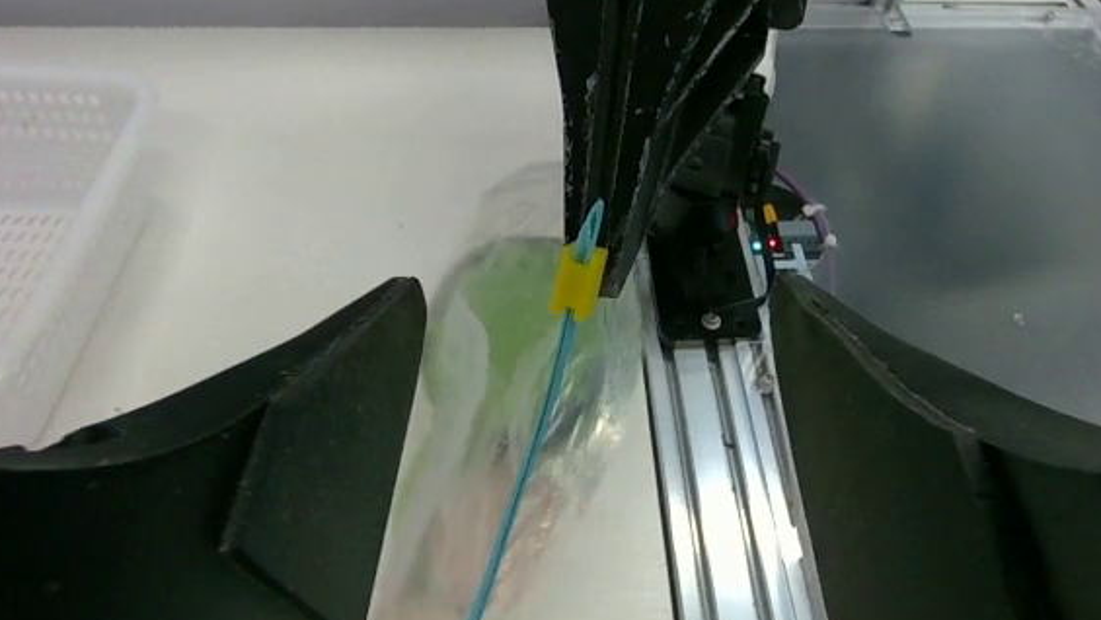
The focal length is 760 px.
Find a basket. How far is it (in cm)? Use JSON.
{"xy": [47, 139], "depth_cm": 53.5}
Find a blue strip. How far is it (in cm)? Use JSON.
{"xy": [585, 244], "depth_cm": 15.8}
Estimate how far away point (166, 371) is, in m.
0.478
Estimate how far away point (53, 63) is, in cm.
66.8
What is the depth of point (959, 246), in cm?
58.4
